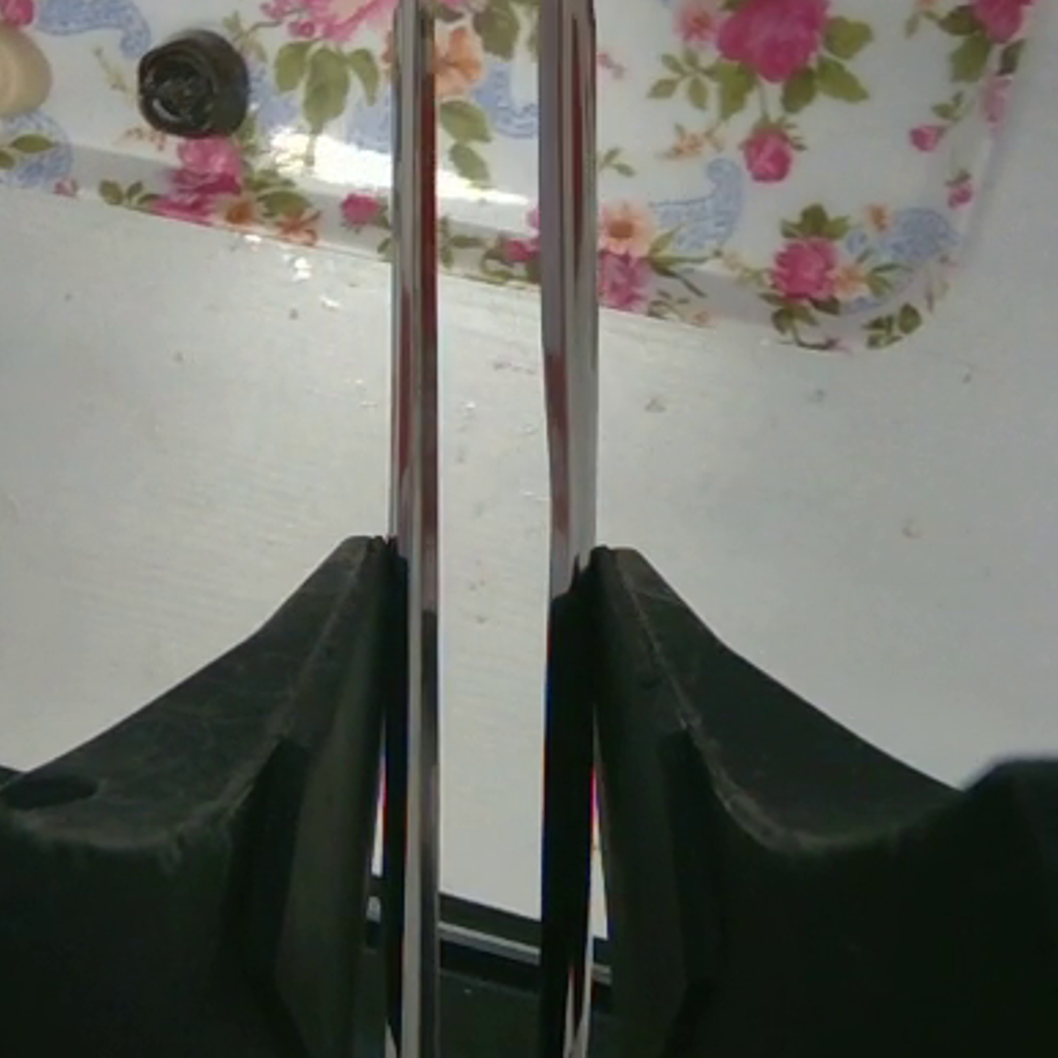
Suppose a sheet of paper hides the photo's left half. Would most of the flower-patterned tray at (805,105) be hidden? No
Suppose I mirror this picture across its vertical axis. Would the flower-patterned tray at (805,105) then appear on the right or left? Left
